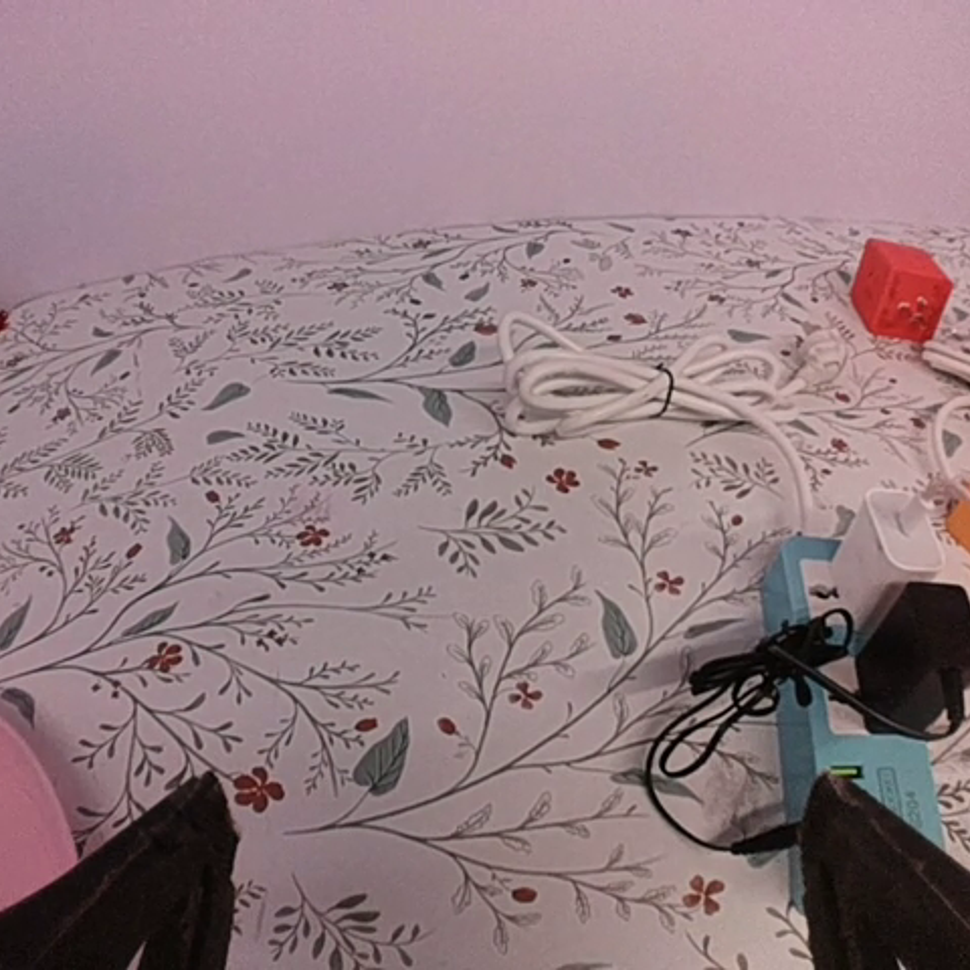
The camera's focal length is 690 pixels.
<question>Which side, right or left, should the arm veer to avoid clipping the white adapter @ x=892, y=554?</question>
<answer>left</answer>
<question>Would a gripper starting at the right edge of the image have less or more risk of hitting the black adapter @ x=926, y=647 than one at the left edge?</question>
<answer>more</answer>
